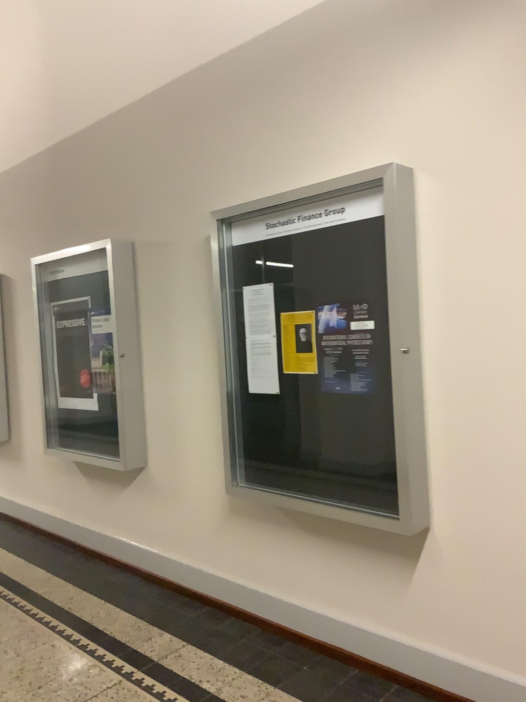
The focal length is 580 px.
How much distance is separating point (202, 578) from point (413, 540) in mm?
1493

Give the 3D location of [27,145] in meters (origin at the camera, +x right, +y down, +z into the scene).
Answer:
(-1.78, -1.51, 4.45)

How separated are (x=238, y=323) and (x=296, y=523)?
1.05m

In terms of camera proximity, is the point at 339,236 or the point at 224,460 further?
the point at 224,460

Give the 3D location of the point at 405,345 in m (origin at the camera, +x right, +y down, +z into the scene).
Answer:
(0.57, 0.01, 2.32)

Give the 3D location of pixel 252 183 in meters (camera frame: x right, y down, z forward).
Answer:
(-0.05, -0.83, 3.03)

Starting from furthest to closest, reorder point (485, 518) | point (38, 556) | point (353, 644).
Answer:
point (38, 556) > point (353, 644) > point (485, 518)

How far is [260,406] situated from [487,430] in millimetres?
1141

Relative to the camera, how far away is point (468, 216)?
226 cm

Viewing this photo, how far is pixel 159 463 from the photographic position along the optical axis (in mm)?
3721

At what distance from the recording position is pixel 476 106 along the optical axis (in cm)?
221

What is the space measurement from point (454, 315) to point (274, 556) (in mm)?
1590

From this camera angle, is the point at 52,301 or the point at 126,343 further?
the point at 52,301

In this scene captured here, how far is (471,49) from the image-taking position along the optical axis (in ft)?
7.27

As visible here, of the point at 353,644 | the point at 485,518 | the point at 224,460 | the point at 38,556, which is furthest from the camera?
the point at 38,556

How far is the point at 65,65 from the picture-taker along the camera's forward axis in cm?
425

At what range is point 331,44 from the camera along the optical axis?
2.65 meters

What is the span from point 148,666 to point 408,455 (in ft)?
5.32

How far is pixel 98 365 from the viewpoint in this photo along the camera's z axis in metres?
4.03

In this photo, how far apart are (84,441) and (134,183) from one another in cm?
187

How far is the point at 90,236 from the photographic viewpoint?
4.10 metres

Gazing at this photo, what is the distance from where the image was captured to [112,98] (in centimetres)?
386

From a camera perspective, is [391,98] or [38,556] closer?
[391,98]
